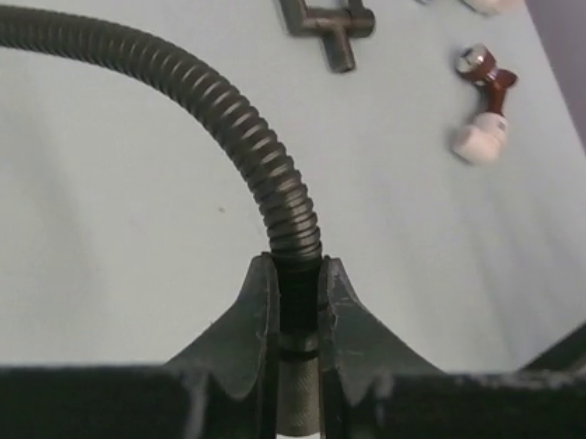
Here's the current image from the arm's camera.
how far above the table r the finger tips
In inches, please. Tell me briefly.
The tips are 10.6 inches up.
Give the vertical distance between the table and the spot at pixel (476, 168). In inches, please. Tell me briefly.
It's 0.0 inches up.
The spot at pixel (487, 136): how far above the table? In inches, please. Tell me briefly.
Its height is 1.3 inches.
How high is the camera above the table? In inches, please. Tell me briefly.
The camera is at 15.7 inches.
